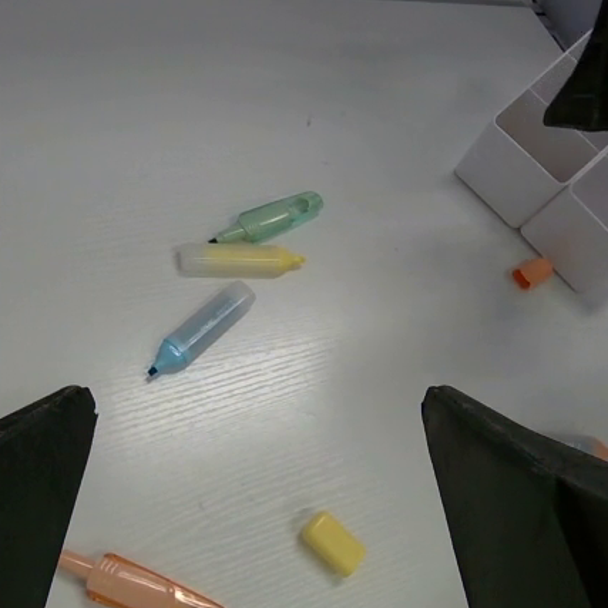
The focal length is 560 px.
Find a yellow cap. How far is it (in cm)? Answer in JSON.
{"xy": [332, 543], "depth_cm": 36.2}
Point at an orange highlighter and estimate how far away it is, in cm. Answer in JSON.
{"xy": [154, 600], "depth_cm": 31.6}
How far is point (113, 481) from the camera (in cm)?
34.8
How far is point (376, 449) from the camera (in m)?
0.415
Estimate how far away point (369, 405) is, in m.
0.429
